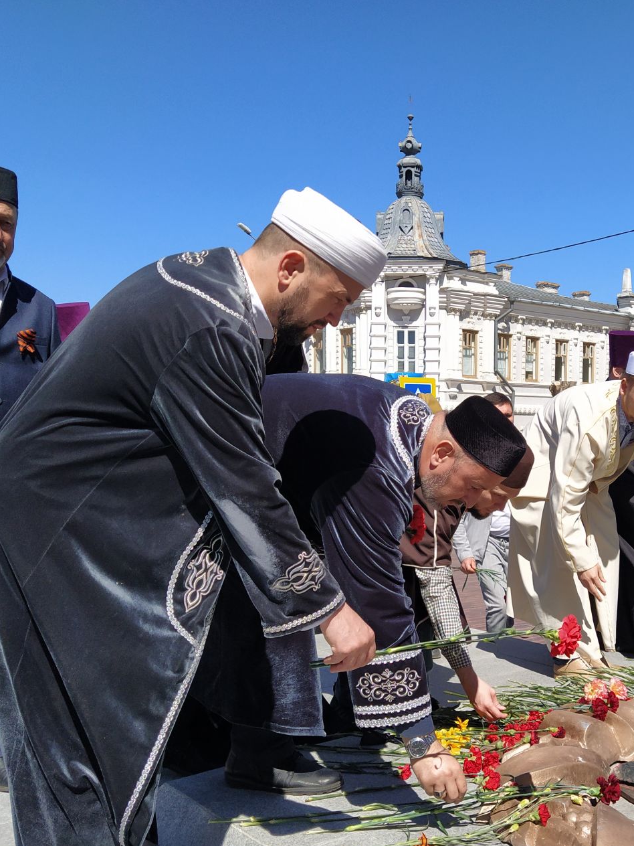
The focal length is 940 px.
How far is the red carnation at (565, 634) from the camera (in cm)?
343.0
